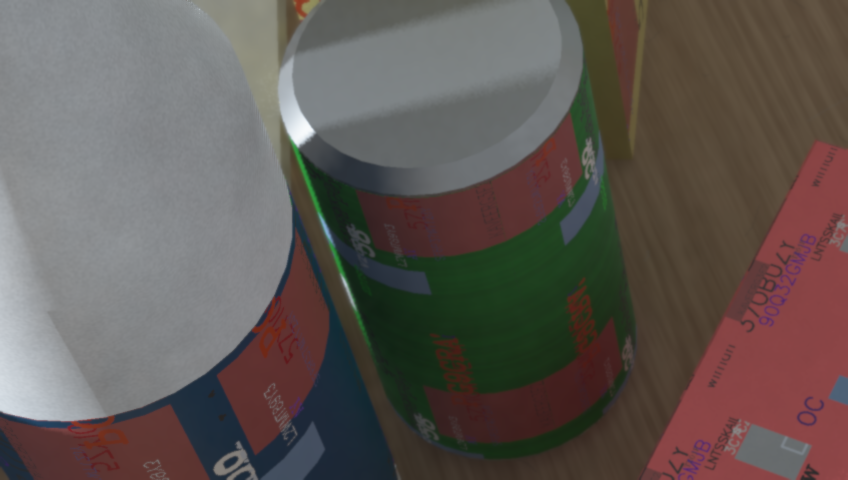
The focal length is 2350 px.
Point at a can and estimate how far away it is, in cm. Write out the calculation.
Location: (467, 213)
Opposite edges: (331, 247), (610, 193)
Apparent size = √((610 − 331)² + (247 − 193)²) = 284 px
Physical size ≈ 6.4 cm
Depth = focal length × physical size ÷ apparent size = 2350 × 6.4 ÷ 284 = 53.0 cm
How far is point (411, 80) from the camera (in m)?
0.494
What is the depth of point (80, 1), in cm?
38.0
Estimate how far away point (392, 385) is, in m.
0.567
